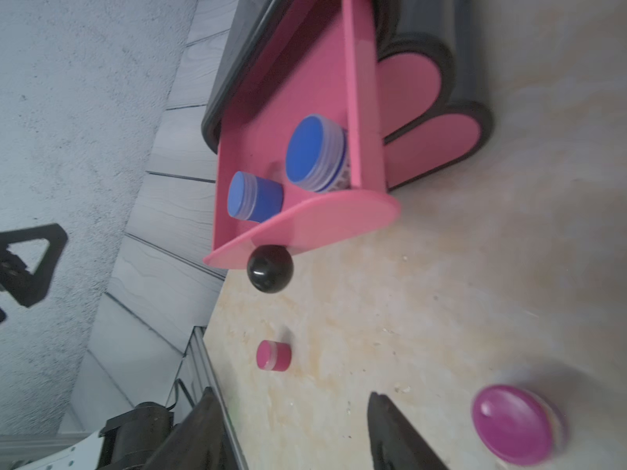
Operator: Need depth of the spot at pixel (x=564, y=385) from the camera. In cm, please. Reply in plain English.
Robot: Looking through the camera, the spot at pixel (x=564, y=385) is about 14.6 cm away.
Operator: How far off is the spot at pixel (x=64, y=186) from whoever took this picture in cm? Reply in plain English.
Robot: The photo places the spot at pixel (x=64, y=186) at a depth of 47.7 cm.
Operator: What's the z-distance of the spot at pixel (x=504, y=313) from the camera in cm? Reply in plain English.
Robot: By my estimate, the spot at pixel (x=504, y=313) is 17.6 cm from the camera.
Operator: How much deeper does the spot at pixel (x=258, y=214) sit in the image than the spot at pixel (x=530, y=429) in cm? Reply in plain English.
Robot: From the viewpoint, the spot at pixel (x=258, y=214) is farther than the spot at pixel (x=530, y=429) by approximately 5.4 cm.
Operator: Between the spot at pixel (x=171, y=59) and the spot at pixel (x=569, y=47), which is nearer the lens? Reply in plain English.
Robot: Looking at the spot at pixel (x=569, y=47) and the spot at pixel (x=171, y=59), what sits nearer the lens is the spot at pixel (x=569, y=47).
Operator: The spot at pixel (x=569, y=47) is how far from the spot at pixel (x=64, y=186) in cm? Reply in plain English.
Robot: The actual distance between the spot at pixel (x=64, y=186) and the spot at pixel (x=569, y=47) is close to 71.2 cm.
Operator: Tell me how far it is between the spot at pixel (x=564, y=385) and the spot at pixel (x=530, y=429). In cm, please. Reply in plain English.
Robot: The actual distance between the spot at pixel (x=564, y=385) and the spot at pixel (x=530, y=429) is close to 4.0 cm.
